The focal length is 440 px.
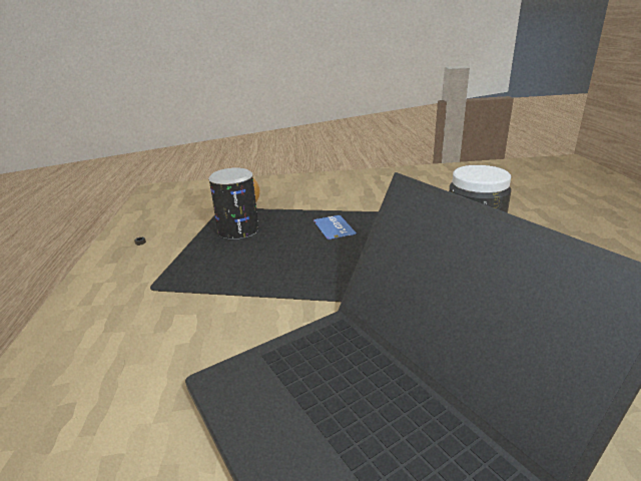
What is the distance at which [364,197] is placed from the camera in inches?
36.36

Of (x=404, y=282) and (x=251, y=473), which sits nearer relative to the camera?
(x=251, y=473)

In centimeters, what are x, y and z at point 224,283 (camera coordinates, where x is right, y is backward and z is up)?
(-14.1, -64.6, -6.3)

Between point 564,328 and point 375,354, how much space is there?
196mm

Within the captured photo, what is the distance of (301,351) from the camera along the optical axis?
492mm

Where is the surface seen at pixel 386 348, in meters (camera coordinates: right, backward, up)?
(0.073, -0.490, -0.120)

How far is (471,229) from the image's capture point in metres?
0.43

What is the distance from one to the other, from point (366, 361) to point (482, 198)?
0.25 metres

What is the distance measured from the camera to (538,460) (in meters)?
0.35

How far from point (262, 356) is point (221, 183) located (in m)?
0.33

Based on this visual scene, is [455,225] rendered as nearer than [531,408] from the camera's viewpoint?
No

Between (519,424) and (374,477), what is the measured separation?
12.9 cm

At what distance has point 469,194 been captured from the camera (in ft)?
1.84

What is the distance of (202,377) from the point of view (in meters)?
0.46

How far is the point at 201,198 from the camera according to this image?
0.96 meters

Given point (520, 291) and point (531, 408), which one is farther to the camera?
point (520, 291)

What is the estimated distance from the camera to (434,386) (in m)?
0.43
